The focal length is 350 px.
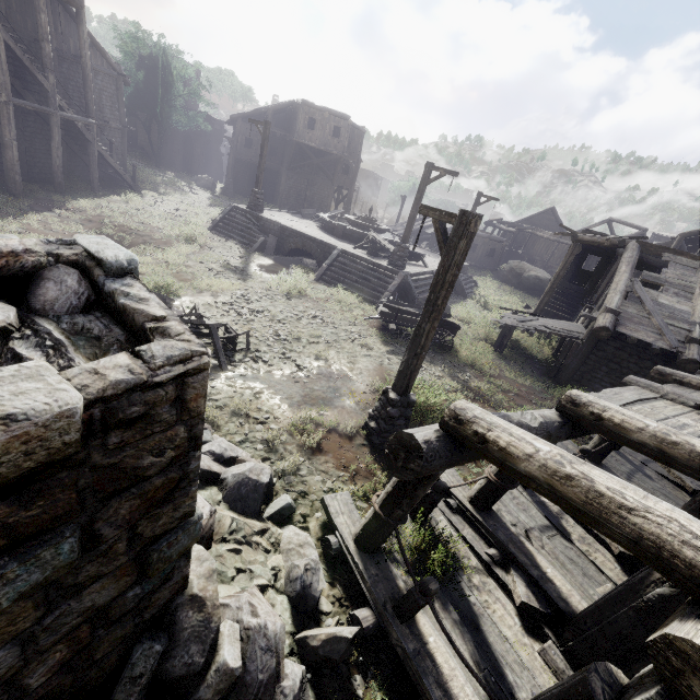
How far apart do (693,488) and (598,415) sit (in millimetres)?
6411

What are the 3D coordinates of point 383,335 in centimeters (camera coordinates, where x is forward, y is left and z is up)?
(1288, -123, 54)

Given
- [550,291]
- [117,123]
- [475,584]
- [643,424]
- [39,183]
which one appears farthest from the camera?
[117,123]

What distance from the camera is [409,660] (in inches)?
148

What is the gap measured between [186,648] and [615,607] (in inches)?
180

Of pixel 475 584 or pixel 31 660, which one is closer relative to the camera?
pixel 31 660

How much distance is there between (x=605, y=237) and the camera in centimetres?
1612

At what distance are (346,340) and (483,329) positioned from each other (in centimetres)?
784

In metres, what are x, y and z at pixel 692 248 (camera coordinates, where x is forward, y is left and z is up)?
(27.73, -27.17, 8.02)

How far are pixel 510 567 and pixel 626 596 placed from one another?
1547 millimetres

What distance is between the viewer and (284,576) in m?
4.34

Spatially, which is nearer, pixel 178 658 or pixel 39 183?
pixel 178 658

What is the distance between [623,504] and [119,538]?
3.36 meters

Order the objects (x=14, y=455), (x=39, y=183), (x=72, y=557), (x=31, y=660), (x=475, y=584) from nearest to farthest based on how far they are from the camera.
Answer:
1. (x=14, y=455)
2. (x=72, y=557)
3. (x=31, y=660)
4. (x=475, y=584)
5. (x=39, y=183)

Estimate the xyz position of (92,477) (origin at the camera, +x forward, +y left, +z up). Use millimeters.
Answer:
(1782, 1312, -649)

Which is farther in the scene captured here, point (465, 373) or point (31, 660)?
point (465, 373)

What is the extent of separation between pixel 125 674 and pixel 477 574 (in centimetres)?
444

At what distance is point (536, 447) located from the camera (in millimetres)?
3023

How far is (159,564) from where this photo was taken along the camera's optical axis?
2543 millimetres

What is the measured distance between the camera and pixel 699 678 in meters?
1.91

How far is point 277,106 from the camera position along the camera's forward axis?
103 feet

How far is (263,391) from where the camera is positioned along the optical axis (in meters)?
8.06

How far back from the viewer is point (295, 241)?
750 inches
